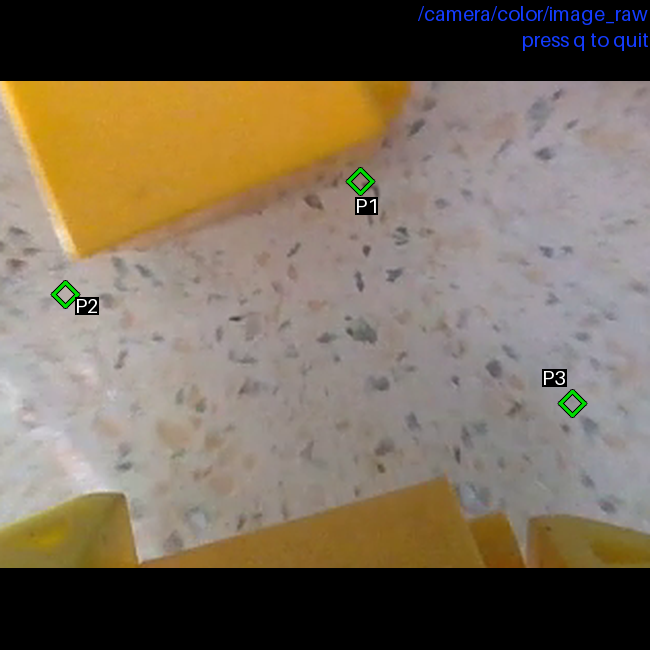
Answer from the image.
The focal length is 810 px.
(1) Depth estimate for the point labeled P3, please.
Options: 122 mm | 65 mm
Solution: 122 mm
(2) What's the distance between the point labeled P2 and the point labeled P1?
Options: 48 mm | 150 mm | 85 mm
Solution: 48 mm
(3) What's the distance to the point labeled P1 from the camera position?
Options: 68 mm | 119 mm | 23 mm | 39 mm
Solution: 119 mm
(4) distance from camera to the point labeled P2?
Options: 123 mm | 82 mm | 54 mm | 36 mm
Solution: 123 mm
